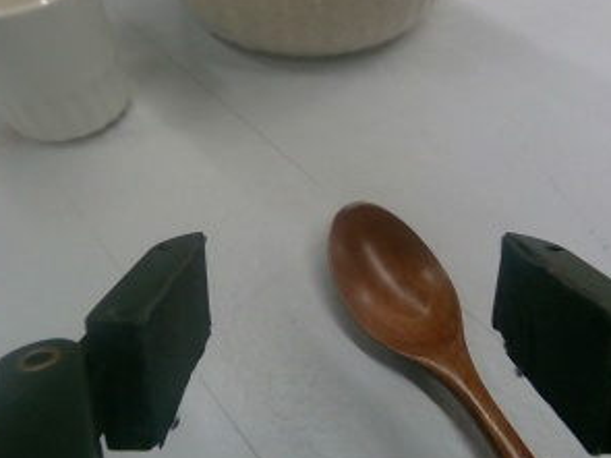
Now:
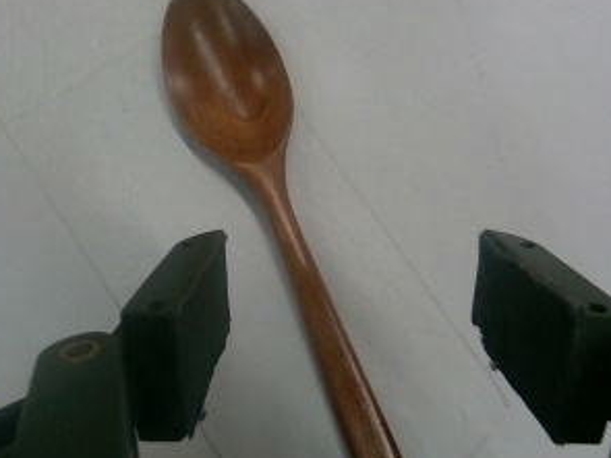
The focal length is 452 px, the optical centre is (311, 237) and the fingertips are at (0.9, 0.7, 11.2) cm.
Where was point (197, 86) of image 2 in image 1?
[369, 286]
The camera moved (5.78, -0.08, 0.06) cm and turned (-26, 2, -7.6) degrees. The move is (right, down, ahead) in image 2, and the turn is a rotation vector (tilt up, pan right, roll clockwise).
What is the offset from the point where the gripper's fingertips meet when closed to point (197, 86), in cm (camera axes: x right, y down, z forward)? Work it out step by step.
Match in image 1: (369, 286)
Lens distortion: small
Corrected for the turn = (369, 286) rotated by (26, -2, 7.6) degrees = (362, 82)
Parallax in x = 362 − 197 = 165 px
Pixels from centre = 362 − 311 = 51 px
Depth = (focal length × move right − pixels from centre × move ahead) / parallax = (452 × 5.78 − 51 × 0.06) / 165 = (2612.56 − 3.06) / 165 = 2609.5 / 165 = 15.8 cm
Right of the camera = (x − centre x) × depth / focal length = (197 − 311) × 15.8 / 452 = -4.0 cm
Down from the camera = (y − centre y) × depth / focal length = (86 − 237) × 15.8 / 452 = -5.3 cm
From the fingertips = (right, down, depth) − fingertips = (-4.0, -5.3, 15.8) − (0.9, 0.7, 11.2) = (-4.9, -6.0, 4.6) cm
Between the fingers? no
